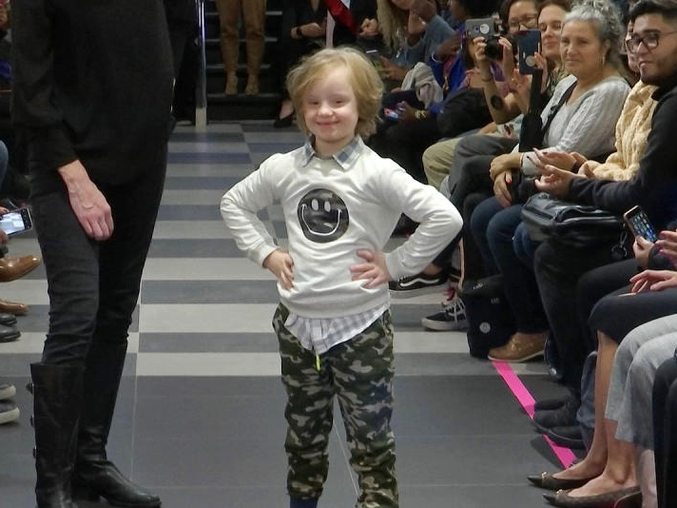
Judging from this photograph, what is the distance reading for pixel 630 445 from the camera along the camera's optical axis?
3.62 metres

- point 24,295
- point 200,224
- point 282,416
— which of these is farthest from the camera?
point 200,224

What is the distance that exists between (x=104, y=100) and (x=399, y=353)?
2.26 metres

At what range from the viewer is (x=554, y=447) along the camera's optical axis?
13.6ft

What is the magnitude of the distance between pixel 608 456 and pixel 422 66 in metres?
3.93

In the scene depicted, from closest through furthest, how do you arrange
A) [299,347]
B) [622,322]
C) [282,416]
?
1. [299,347]
2. [622,322]
3. [282,416]

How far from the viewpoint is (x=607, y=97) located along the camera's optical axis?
477cm

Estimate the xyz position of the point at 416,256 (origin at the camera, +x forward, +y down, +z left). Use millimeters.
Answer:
(3047, 5, -172)

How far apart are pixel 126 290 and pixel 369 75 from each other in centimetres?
85

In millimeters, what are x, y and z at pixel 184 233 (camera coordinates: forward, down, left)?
(7277, -108, 809)

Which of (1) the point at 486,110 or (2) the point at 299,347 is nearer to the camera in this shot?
(2) the point at 299,347

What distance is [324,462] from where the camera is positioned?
127 inches

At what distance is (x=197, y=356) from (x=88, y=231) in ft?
6.35

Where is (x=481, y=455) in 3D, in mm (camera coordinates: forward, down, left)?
(4084, 591, -420)

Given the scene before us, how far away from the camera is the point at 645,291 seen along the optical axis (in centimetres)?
379

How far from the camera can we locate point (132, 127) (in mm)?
3253

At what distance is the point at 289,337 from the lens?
3.12 m

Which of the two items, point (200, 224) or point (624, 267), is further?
point (200, 224)

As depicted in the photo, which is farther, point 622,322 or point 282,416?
point 282,416

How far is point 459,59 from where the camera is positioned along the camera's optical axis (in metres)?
6.77

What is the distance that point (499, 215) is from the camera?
16.6 ft

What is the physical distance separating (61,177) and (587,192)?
74.0 inches

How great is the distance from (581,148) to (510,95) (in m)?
1.19
